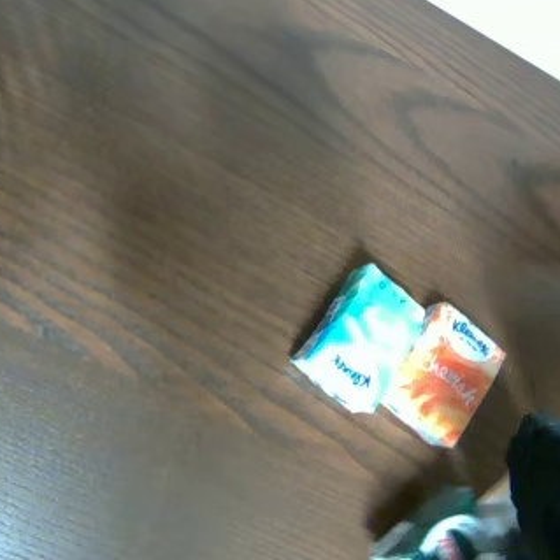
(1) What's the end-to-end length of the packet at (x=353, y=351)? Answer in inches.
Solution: Around 3.0 inches
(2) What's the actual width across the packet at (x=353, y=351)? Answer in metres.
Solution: Around 0.050 metres
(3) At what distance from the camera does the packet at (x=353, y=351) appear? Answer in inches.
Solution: Around 12.9 inches
